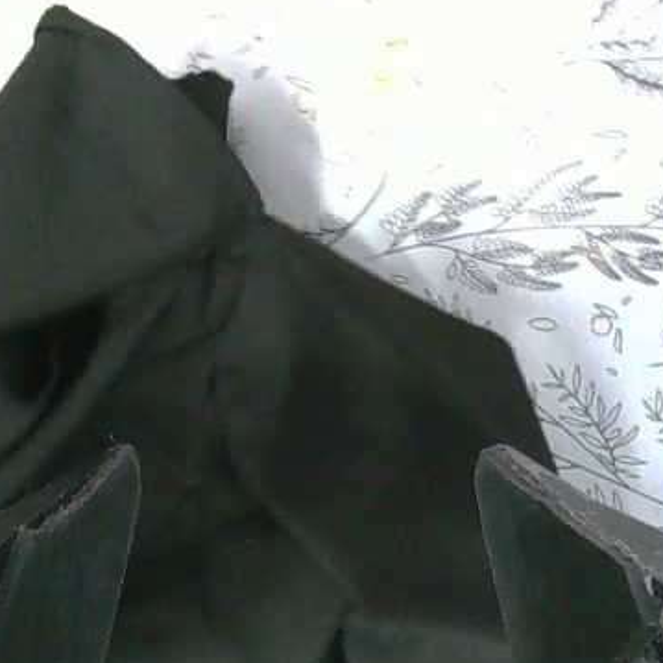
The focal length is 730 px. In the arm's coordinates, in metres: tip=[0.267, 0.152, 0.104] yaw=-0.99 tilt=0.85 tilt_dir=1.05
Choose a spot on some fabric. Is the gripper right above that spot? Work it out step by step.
Fabric: pixel (593, 132)
Spot straight below the gripper: (444, 391)
Gap right in the image ≈ 0.041 m
Gap up in the image ≈ 0.077 m
Image right, in the arm's axes = (cos(yaw), sin(yaw)) = (cos(-0.99), sin(-0.99)) = (0.549, -0.836)
Image up, in the arm's axes = (-sin(yaw), cos(yaw)) = (0.836, 0.549)
Move = gap right · image right + gap up · image up = 0.041 · (0.549, -0.836) + 0.077 · (0.836, 0.549) = (0.087, 0.008) m
Target = tip + move = (0.267, 0.152) + (0.087, 0.008) = (0.354, 0.160) m
Length of the move = √(0.087² + 0.008²) = 0.087 m
Lined up (within 0.02 m)? 0.087 ≥ 0.02, so no
